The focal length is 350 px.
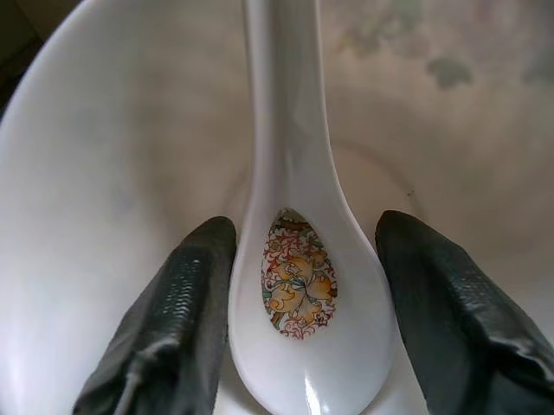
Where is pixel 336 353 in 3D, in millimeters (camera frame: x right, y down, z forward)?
(18, 44, 102)

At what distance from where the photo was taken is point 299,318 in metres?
0.105

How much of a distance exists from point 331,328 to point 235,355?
0.099 feet

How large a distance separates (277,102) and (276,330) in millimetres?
67

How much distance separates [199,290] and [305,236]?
0.042 metres

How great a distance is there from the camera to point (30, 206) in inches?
4.06

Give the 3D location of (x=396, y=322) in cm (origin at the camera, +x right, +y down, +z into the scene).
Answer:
(2.9, 2.8, 8.4)

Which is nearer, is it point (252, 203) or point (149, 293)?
point (149, 293)

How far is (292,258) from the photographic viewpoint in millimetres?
104

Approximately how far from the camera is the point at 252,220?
0.091 metres

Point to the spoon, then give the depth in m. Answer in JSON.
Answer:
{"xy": [298, 284], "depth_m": 0.104}

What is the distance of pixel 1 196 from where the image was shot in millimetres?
99

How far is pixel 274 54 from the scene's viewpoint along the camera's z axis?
0.248 ft

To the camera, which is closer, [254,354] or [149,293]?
[149,293]

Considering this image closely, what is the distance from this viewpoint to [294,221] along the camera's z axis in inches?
3.86

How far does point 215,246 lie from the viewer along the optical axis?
0.080 m

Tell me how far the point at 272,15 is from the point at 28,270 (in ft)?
0.309
